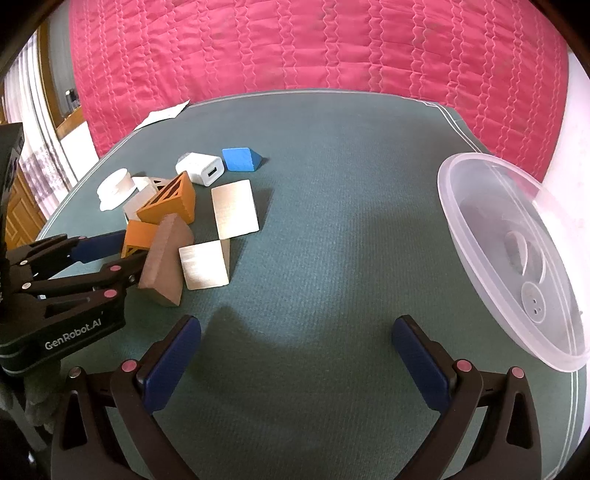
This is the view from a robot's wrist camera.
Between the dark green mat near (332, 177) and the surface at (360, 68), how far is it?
Approximately 403 mm.

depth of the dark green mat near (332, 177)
Approximately 197 mm.

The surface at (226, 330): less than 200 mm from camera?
Yes.

